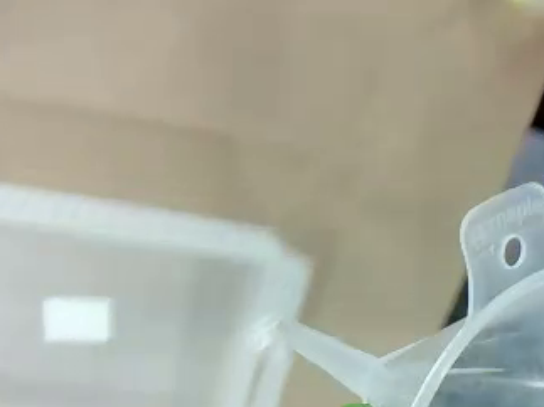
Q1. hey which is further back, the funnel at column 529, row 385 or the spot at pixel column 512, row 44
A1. the spot at pixel column 512, row 44

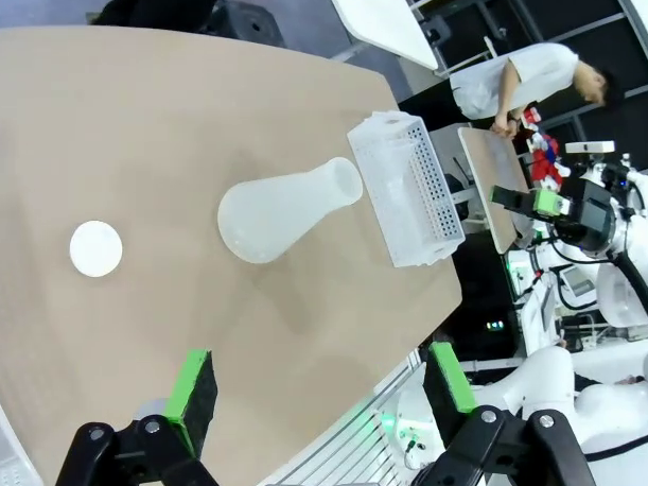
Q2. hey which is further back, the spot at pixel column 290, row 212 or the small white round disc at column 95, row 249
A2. the spot at pixel column 290, row 212

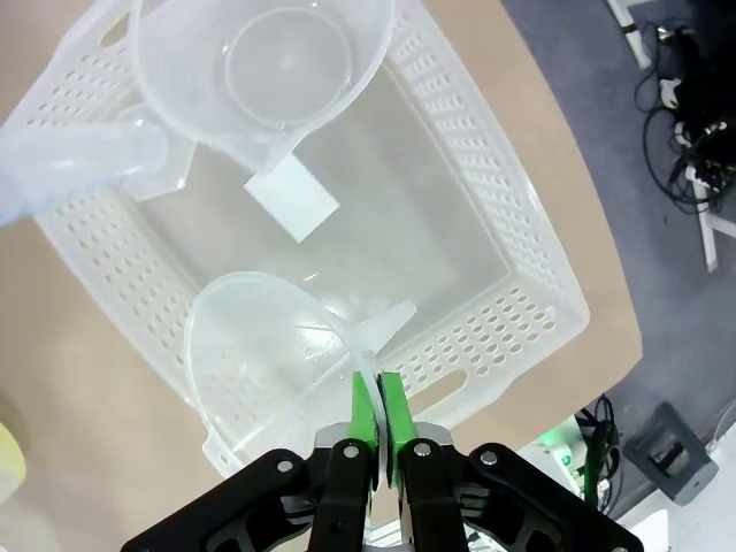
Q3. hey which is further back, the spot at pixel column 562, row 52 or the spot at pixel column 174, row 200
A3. the spot at pixel column 562, row 52

